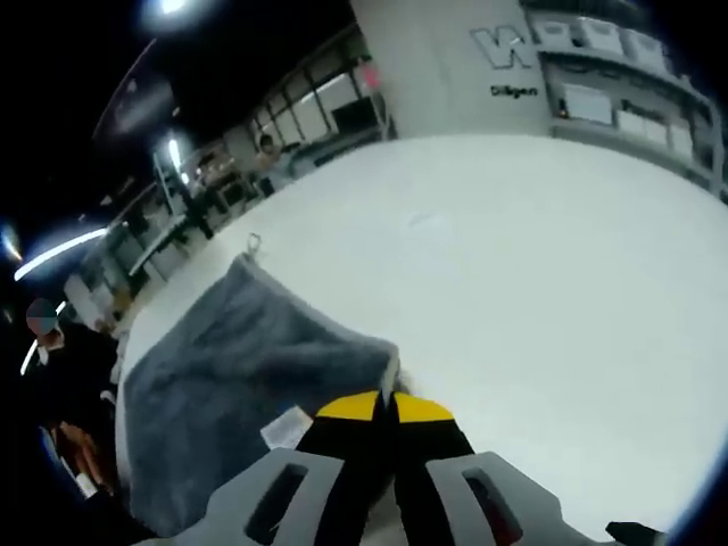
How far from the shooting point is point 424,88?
188.9 cm

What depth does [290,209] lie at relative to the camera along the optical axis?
0.539 meters

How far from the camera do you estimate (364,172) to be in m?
0.579

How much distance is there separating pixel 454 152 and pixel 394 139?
2.448m

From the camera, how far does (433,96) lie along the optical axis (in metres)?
1.910

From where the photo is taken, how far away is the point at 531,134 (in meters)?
1.599

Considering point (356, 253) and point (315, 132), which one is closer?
point (356, 253)

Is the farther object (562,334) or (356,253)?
(356,253)

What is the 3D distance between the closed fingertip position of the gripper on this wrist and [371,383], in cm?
1.6

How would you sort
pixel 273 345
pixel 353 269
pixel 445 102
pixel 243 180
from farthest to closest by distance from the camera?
pixel 243 180 > pixel 445 102 > pixel 353 269 > pixel 273 345

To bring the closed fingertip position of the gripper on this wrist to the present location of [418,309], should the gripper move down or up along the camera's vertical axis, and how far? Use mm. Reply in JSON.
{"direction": "up", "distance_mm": 34}

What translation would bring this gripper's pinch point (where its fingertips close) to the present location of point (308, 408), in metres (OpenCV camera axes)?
(-0.055, 0.024, 0.005)

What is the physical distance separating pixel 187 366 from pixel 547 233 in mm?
417

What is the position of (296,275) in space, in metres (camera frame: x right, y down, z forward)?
(-0.101, -0.009, 0.288)

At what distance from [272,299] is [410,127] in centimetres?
279.5

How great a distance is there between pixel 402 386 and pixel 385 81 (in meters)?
2.996

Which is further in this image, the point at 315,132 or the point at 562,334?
the point at 315,132

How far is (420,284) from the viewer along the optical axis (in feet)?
0.679

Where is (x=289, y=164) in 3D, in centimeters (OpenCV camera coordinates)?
(-90.3, -121.6, 214.6)

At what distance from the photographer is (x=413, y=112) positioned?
2.161 metres

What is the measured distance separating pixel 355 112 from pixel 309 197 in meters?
3.484

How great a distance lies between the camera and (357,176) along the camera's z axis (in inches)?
21.97

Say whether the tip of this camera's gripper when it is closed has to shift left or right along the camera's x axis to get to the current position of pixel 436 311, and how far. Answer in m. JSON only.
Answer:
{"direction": "right", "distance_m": 0.033}

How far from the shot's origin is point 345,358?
0.149 m

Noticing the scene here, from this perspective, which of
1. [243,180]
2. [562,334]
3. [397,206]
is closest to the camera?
[562,334]

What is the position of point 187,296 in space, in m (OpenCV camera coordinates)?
(-0.405, 0.029, 0.396)

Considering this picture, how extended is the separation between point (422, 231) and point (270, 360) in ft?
0.683
